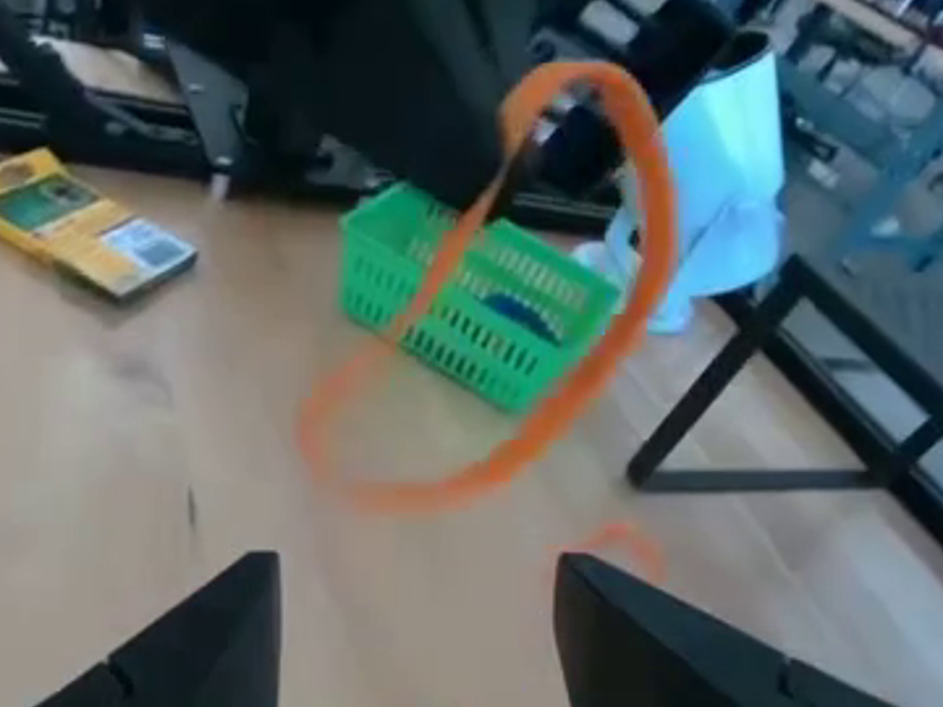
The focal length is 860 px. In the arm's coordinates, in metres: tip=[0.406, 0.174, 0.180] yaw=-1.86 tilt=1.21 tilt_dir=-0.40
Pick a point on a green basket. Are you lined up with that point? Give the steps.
Green basket: pixel (491, 349)
Going straight down, the gripper lands: below the picture
Error right in the picture: about 0.117 m
Error up in the picture: about 0.315 m
Picture right, in the arm's axes = (cos(yaw), sin(yaw)) = (cos(-1.86), sin(-1.86)) = (-0.285, -0.958)
Picture up, in the arm's axes = (-sin(yaw), cos(yaw)) = (0.958, -0.285)
Move = error right * picture right + error up * picture up = 0.117 * (-0.285, -0.958) + 0.315 * (0.958, -0.285) = (0.268, -0.202) m
New position = tip + move = (0.406, 0.174) + (0.268, -0.202) = (0.674, -0.028) m
Distance to move = sqrt(0.268^2 + (-0.202)^2) = 0.336 m
Lined up (within 0.02 m)? 0.336 >= 0.02, so no
